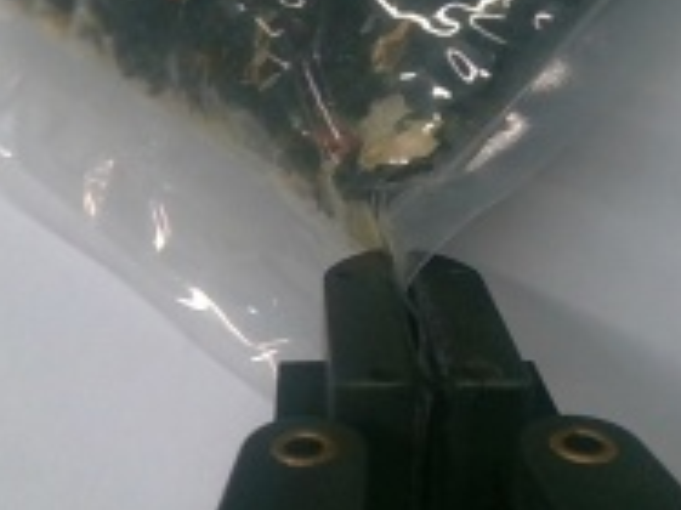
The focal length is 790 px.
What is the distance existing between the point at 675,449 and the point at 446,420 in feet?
0.16

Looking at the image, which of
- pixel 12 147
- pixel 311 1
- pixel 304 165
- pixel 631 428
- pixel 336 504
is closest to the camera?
pixel 336 504

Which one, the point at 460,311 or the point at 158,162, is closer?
the point at 460,311

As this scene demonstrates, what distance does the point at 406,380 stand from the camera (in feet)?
0.25

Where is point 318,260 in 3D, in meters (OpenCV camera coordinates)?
(-0.004, 0.001, 0.128)

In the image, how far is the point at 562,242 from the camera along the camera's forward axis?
0.409ft

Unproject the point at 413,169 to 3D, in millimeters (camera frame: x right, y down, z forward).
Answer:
(11, -13, 119)

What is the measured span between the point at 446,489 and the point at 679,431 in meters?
0.05

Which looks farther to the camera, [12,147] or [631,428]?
[12,147]

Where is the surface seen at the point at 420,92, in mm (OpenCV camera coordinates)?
(13, -26, 127)

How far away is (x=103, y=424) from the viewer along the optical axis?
0.14m

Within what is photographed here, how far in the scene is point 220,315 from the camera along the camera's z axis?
0.452 feet

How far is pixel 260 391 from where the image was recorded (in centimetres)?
12.9

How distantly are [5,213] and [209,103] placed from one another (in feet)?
0.19

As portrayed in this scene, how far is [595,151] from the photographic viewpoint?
13.0 centimetres

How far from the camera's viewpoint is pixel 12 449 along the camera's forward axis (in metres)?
0.14

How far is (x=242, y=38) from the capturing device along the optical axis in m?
0.15

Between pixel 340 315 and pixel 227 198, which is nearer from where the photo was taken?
pixel 340 315

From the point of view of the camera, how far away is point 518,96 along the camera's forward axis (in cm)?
12.5

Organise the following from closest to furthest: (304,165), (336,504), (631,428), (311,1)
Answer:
(336,504), (631,428), (304,165), (311,1)

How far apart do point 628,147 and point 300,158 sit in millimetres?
53

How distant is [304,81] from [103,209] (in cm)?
5.3

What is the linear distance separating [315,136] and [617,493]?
82 millimetres
